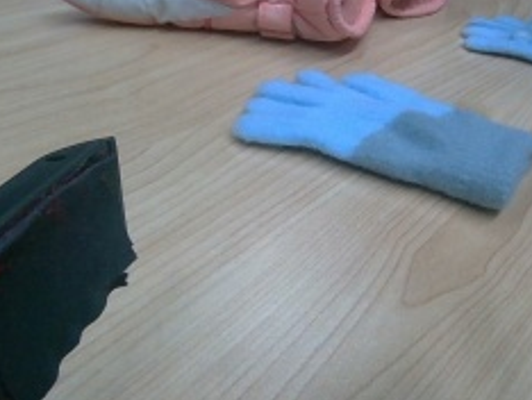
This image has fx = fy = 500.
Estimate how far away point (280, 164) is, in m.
0.216
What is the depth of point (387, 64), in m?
0.307
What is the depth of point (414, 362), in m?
0.142
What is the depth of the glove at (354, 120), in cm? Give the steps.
True span ≈ 13.3 cm
Opposite edges: (256, 93), (527, 168)
Apparent span = √((527 − 256)² + (168 − 93)²) = 281 px
Depth = focal length × true span ÷ apparent span = 500 × 13.3 ÷ 281 = 23.7 cm
